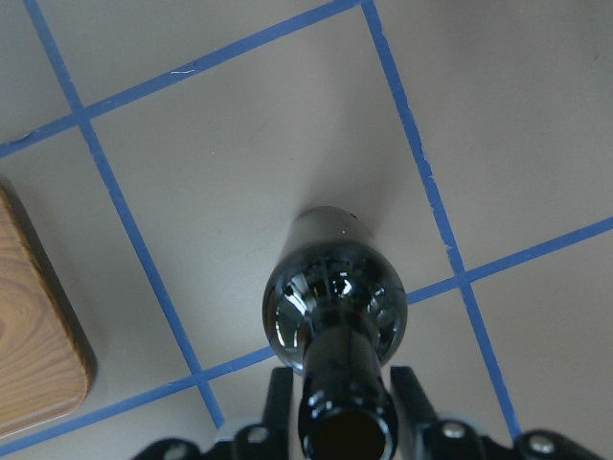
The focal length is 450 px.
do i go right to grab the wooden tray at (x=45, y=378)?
no
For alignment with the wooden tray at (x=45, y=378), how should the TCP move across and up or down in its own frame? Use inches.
left by 9.6 inches, down by 3.8 inches
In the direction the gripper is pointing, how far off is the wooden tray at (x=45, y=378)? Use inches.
8.6 inches
